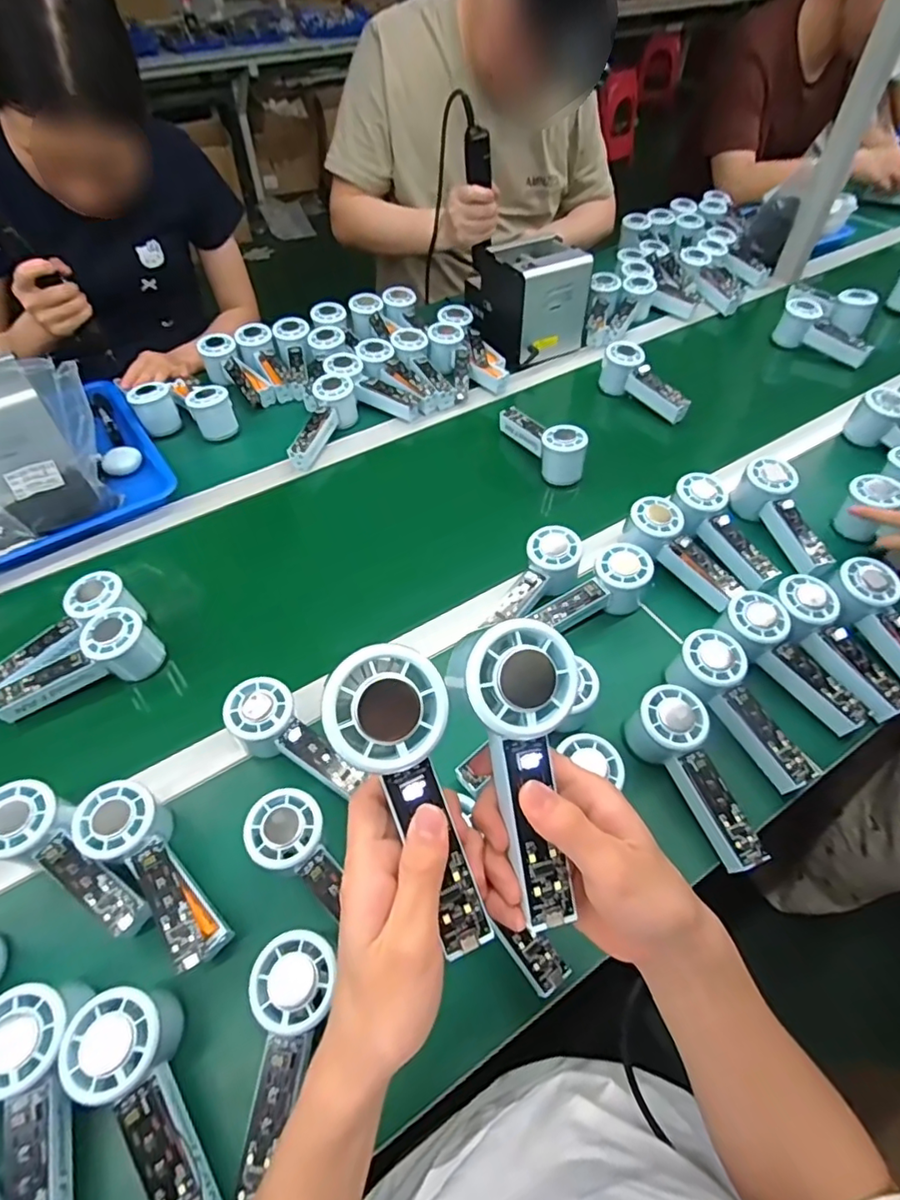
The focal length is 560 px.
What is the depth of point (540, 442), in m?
0.736
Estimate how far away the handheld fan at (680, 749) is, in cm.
48.1
